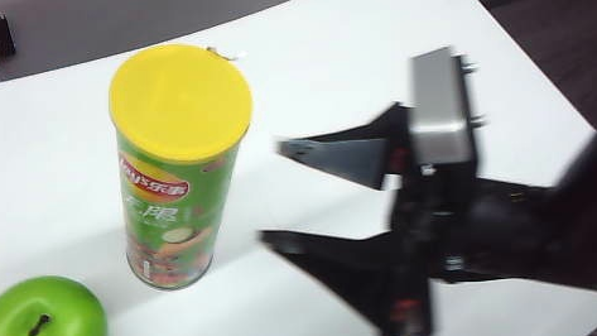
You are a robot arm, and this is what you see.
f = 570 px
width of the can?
0.061m.
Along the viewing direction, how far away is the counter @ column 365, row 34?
0.637m.
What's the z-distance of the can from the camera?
0.293m.
